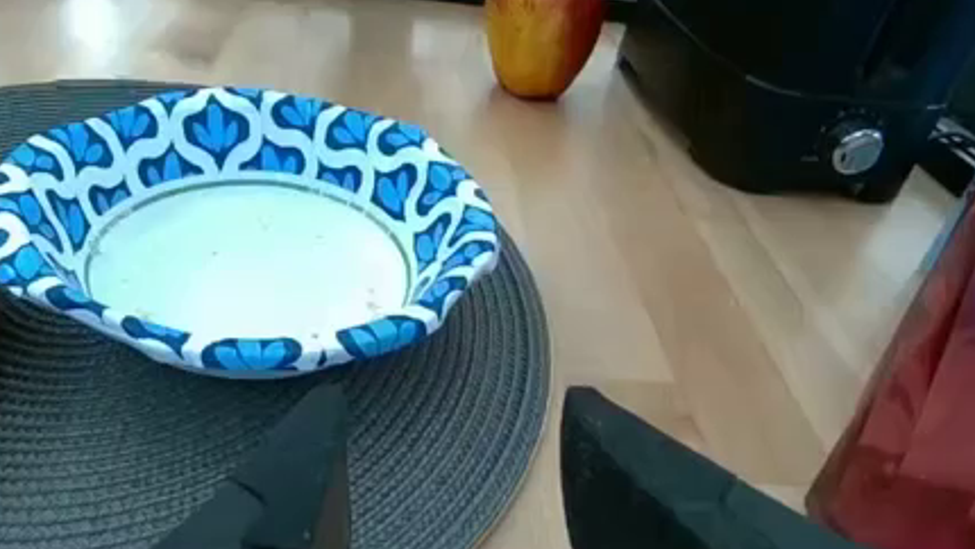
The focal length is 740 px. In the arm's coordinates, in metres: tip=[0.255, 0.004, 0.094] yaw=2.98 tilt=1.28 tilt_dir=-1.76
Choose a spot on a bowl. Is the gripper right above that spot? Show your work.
Bowl: pixel (236, 227)
Going straight down, the gripper lands: below the image
Offset right in the image: about -0.063 m
Offset up in the image: about 0.186 m
Image right, in the arm's axes = (cos(yaw), sin(yaw)) = (cos(2.98), sin(2.98)) = (-0.987, 0.161)
Image up, in the arm's axes = (-sin(yaw), cos(yaw)) = (-0.161, -0.987)
Move = offset right * image right + offset up * image up = -0.063 * (-0.987, 0.161) + 0.186 * (-0.161, -0.987) = (0.032, -0.194) m
Target = tip + move = (0.255, 0.004) + (0.032, -0.194) = (0.287, -0.190) m
Length of the move = sqrt(0.032^2 + (-0.194)^2) = 0.197 m
Lined up (within 0.02 m)? 0.197 >= 0.02, so no
